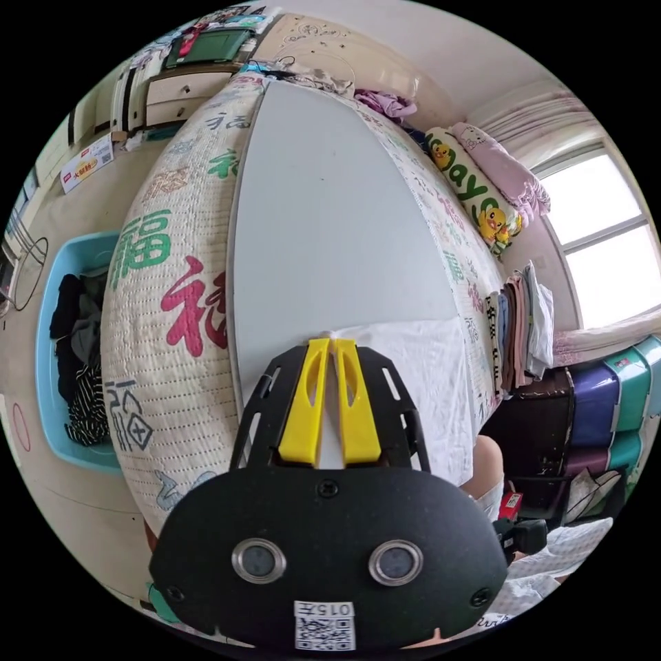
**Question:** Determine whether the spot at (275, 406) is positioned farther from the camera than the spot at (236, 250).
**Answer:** no

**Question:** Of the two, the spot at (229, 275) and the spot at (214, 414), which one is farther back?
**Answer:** the spot at (229, 275)

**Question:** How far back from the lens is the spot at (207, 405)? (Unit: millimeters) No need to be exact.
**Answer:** roughly 142 mm

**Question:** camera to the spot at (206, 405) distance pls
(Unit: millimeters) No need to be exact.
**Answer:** roughly 142 mm

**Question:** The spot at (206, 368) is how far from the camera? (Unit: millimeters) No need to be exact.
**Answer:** roughly 150 mm

